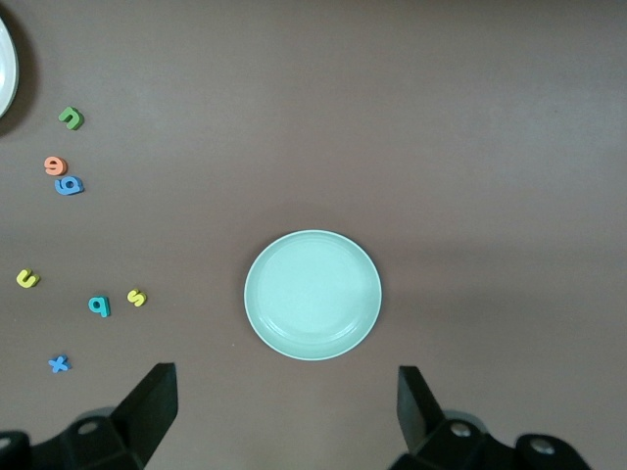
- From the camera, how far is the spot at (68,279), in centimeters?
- 56.2 cm.
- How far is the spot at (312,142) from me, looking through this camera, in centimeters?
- 52.9 cm.
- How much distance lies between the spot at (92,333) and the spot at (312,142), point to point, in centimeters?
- 44.3 cm.
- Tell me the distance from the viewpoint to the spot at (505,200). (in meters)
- 0.549 m.
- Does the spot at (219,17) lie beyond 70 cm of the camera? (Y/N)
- N.
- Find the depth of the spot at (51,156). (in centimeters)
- 52.7 cm.
